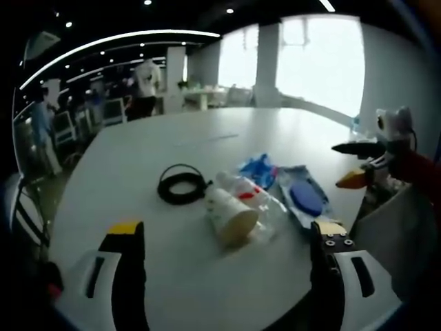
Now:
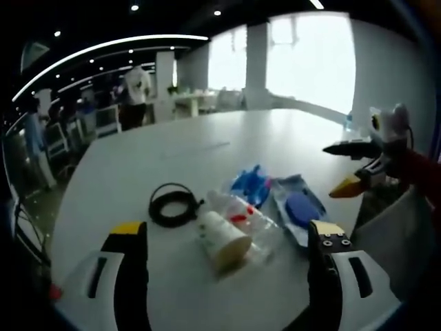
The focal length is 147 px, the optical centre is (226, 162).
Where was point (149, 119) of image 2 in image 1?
[159, 112]
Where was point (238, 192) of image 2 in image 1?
[246, 173]
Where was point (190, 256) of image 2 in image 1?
[196, 231]
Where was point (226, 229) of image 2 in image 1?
[233, 204]
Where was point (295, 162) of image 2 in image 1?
[301, 155]
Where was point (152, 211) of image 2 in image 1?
[161, 189]
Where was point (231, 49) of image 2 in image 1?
[242, 48]
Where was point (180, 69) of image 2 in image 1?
[190, 64]
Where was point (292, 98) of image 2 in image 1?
[301, 99]
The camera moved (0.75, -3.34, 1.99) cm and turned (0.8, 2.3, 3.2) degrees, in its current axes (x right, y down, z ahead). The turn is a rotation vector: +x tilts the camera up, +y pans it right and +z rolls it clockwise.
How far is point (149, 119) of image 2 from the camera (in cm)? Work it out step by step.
In image 1: (159, 112)
Lens distortion: too large to triangulate
Estimated depth ≈ 272.5 cm
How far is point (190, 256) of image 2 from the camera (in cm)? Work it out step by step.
In image 1: (196, 231)
Lens distortion: too large to triangulate
Estimated depth ≈ 21.1 cm
